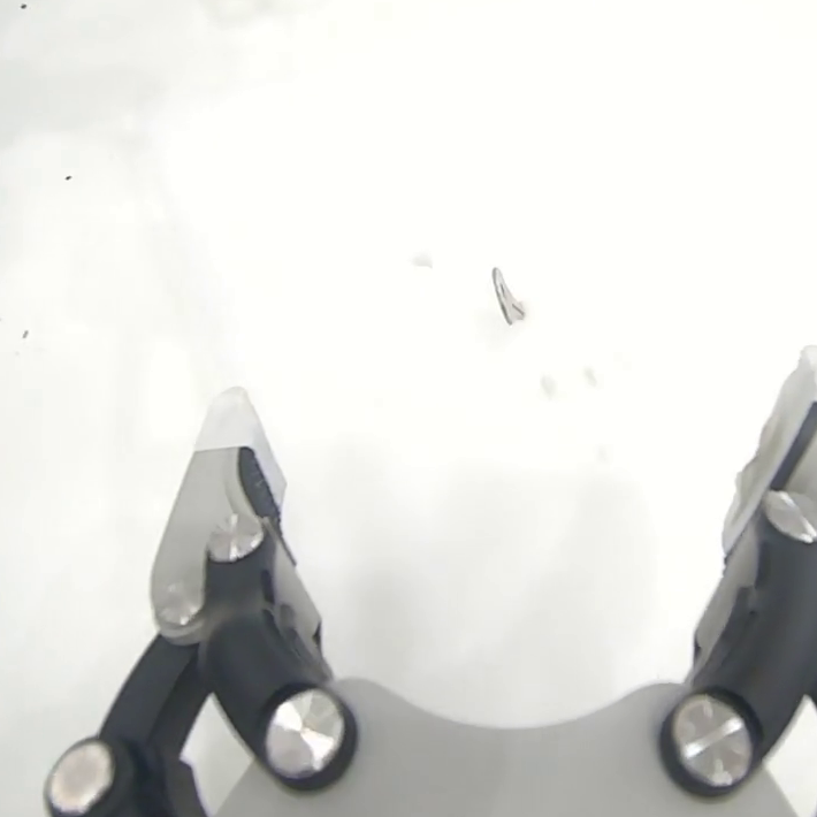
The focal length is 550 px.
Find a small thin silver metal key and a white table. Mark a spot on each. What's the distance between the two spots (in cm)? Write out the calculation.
Small thin silver metal key: pixel (509, 297), depth ≈ 20.5 cm
White table: pixel (671, 70), depth ≈ 27.1 cm
Offset in the image plane ≈ 14.7 cm
Depth offset = 27.1 − 20.5 = 6.6 cm
Distance = √(offset in the image plane² + depth offset²) = √(14.7² + 6.6²) = 16.1 cm
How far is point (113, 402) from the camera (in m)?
0.169
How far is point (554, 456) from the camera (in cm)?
18.8
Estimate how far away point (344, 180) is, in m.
0.211
